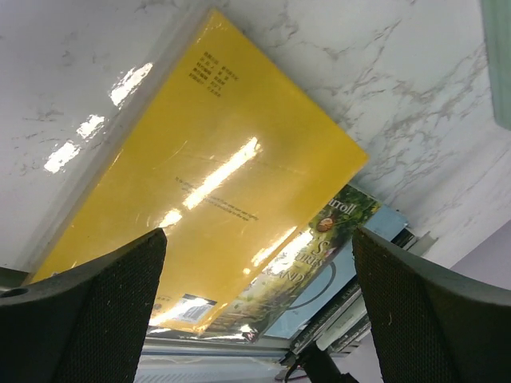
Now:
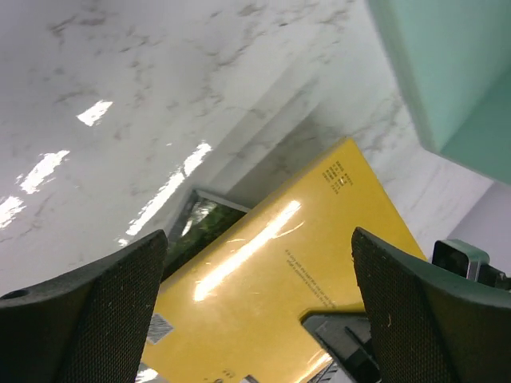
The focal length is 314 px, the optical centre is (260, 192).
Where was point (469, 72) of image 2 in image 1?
out of view
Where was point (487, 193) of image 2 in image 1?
out of view
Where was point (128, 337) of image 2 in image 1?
on the gripper
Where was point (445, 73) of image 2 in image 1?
out of view
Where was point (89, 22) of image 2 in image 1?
out of view
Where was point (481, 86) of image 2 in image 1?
out of view
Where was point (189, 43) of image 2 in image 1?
out of view
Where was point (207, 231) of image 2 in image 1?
moved
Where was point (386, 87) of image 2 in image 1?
[471, 43]
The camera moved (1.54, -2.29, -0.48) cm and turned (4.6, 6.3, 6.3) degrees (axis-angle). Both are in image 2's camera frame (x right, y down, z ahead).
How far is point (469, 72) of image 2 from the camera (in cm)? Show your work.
In image 1: out of view, so can't triangulate
Depth ≈ 34.1 cm
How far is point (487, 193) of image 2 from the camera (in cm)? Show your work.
In image 1: out of view, so can't triangulate
Depth ≈ 89.9 cm
